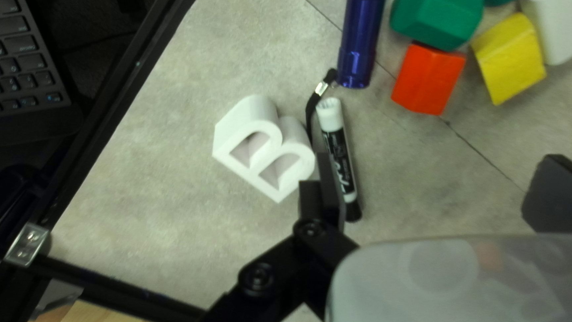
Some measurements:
The range from the camera to the surface at column 371, row 150 is 0.30 m.
The distance between the camera and the surface at column 257, row 293 comes out to 0.09 m.
The camera sees the surface at column 477, row 162 at a depth of 0.32 m.
Of the surface at column 521, row 180 and the surface at column 551, row 290, the camera is farther from the surface at column 521, row 180.
The distance between the camera and the surface at column 331, row 46 comes out to 0.25 m.
The vector from the surface at column 234, row 207 to the surface at column 371, row 150 has a length of 0.13 m.
The camera is separated from the surface at column 234, row 207 by 0.31 m.
The real-world distance between the surface at column 551, row 290 and the surface at column 477, row 162 is approximately 0.28 m.
